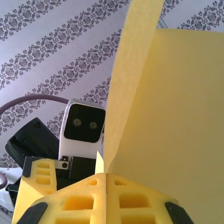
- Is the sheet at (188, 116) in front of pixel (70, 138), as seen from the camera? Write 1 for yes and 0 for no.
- 1
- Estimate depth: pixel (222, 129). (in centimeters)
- 15.2 centimeters
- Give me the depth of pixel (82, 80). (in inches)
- 25.9 inches
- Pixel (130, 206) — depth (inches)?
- 2.9 inches
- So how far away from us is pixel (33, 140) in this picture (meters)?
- 0.253 meters
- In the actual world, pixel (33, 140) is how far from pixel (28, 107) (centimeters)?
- 41.1 centimeters
